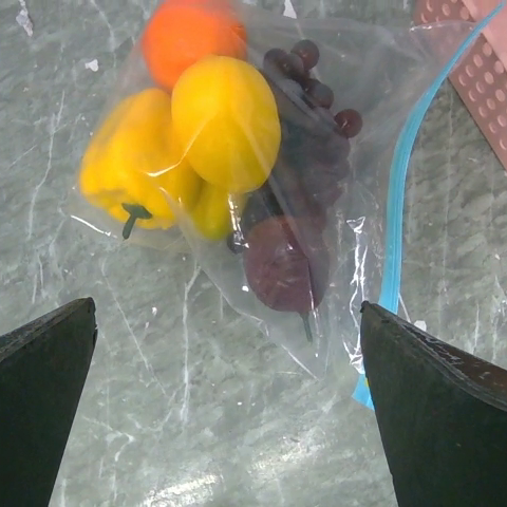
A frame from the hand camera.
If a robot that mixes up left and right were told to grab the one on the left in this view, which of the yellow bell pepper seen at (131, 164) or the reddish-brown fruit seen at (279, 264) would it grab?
The reddish-brown fruit.

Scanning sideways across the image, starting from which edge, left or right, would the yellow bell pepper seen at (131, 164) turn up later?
Right.

